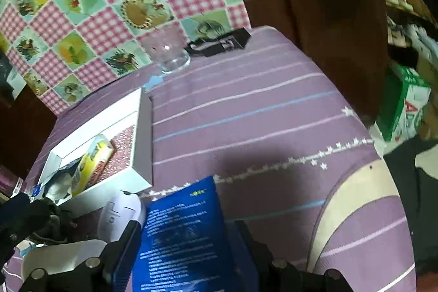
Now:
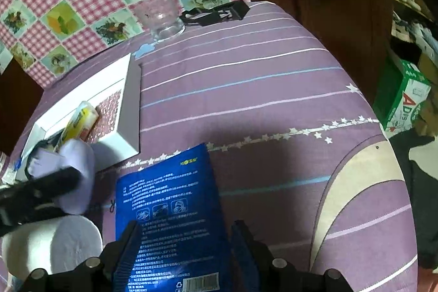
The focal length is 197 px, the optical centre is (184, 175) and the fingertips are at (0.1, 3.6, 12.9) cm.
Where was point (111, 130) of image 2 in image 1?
[126, 165]
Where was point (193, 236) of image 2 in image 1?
[202, 258]
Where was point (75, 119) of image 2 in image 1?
[92, 152]
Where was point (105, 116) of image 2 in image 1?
[120, 151]
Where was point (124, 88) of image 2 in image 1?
[137, 123]
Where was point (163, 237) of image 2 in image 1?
[175, 260]
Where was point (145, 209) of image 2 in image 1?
[159, 236]
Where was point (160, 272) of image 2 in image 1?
[172, 291]
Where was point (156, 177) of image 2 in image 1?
[169, 207]
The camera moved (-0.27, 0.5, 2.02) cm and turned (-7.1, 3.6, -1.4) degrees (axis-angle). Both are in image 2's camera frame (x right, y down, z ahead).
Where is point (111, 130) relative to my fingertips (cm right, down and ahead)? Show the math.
Match in image 1: (126, 165)
Lens distortion: small
Corrected for the turn = (126, 165) rotated by (7.1, -3.6, 1.4) degrees = (112, 138)
Shift in y = 138 - 130 = 8 px, too small to triangulate
Depth ≈ 20.0 cm
Right of the camera ≈ -8.0 cm
Down from the camera ≈ -4.9 cm
Offset = (right, down, depth) - fingertips = (-8.0, -4.9, 20.0) - (0.1, 3.6, 12.9) = (-8.1, -8.5, 7.1) cm
Between the fingers? no
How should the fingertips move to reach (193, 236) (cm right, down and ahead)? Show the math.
Match in image 1: (202, 258)
Lens distortion: small
Corrected for the turn = (202, 258) rotated by (7.1, -3.6, 1.4) degrees = (187, 231)
Shift in x = 187 - 193 = -6 px, too small to triangulate
Depth ≈ 13.7 cm
Right of the camera = (x - centre x) · depth / focal length = (193 - 184) · 13.7 / 197 = 0.6 cm
Down from the camera = (y - centre y) · depth / focal length = (236 - 175) · 13.7 / 197 = 4.2 cm
Offset = (right, down, depth) - fingertips = (0.6, 4.2, 13.7) - (0.1, 3.6, 12.9) = (0.5, 0.6, 0.8) cm
Between the fingers? maybe
